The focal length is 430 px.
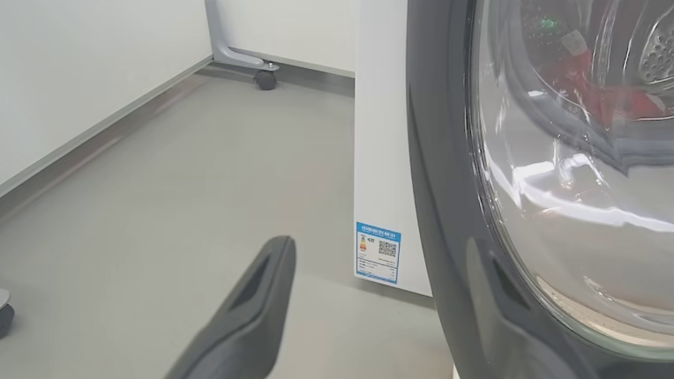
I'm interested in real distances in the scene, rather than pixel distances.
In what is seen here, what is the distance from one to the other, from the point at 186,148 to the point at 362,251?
0.526 m

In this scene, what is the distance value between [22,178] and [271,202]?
43.5cm

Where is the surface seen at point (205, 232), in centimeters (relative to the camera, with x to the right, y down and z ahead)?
(-21.9, 7.2, 76.1)

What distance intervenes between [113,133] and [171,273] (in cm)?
47.6

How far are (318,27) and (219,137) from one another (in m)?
0.353

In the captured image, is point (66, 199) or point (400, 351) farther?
point (66, 199)

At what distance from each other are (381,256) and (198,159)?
50.5cm

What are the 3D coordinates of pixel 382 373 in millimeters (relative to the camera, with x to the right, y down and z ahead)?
(58, 232, 548)

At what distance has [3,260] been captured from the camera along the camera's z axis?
2.393ft

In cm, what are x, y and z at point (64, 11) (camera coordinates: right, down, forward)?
(-47.2, -31.2, 78.9)

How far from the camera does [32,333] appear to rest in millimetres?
619

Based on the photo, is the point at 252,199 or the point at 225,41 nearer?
the point at 252,199

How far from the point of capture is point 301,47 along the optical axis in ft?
3.599

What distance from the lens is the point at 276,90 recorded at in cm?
116.4

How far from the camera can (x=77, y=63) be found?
2.767ft

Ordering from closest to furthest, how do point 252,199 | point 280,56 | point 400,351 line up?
point 400,351, point 252,199, point 280,56

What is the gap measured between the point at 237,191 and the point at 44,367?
38.6 cm

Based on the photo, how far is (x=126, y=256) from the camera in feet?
2.373

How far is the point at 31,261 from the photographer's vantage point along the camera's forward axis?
0.724 m

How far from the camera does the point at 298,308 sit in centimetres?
62.8

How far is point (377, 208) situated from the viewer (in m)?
0.543

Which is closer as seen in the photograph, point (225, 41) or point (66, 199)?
point (66, 199)

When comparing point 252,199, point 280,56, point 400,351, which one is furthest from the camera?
point 280,56
